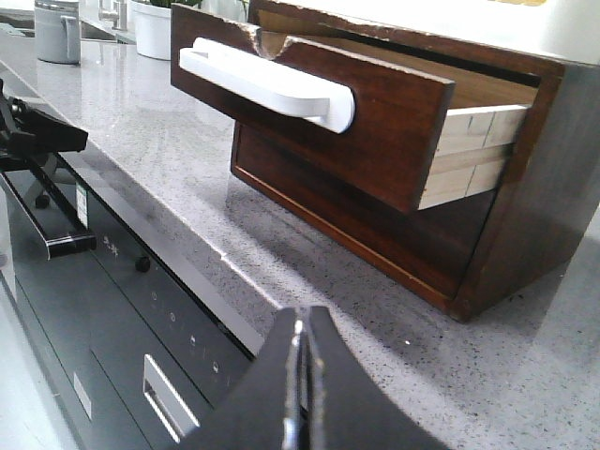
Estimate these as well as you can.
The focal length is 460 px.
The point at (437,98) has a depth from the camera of 0.250 metres.
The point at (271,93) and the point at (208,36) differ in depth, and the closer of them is the point at (271,93).
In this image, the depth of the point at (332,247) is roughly 0.460 metres.
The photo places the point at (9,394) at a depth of 1.155 metres.
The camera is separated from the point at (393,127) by 0.275 metres.
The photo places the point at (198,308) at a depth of 0.492 metres.
